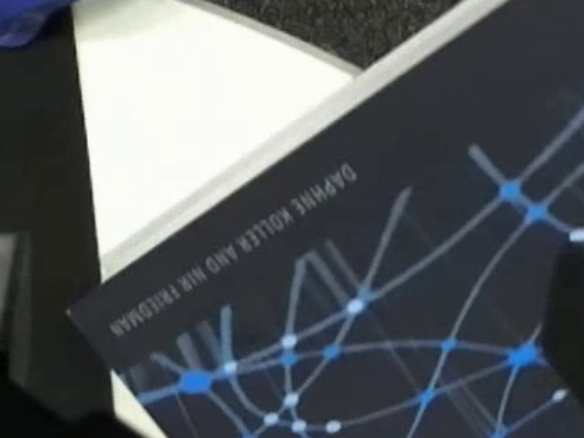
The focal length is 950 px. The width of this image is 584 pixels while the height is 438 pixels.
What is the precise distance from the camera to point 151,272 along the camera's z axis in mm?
313

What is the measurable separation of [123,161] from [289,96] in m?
0.07

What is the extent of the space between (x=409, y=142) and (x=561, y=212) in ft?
0.15

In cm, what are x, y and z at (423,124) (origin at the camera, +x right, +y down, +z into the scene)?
(3.7, -2.8, 29.0)

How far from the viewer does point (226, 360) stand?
0.32m

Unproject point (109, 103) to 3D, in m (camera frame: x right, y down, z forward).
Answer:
(-0.067, -0.042, 0.344)

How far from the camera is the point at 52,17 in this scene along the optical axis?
1.097 feet

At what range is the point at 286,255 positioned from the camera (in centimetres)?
30.7

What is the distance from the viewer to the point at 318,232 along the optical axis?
30.3cm

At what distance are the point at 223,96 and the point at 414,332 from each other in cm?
10.3

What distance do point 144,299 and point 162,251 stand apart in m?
0.02

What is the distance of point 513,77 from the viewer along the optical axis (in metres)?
0.28

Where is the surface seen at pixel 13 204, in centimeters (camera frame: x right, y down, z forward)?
(-10.8, -0.5, 36.0)

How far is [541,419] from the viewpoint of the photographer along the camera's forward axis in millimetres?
316

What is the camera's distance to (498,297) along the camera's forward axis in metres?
0.30

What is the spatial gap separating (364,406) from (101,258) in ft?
0.37

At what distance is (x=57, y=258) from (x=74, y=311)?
52 millimetres

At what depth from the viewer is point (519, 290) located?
0.30m
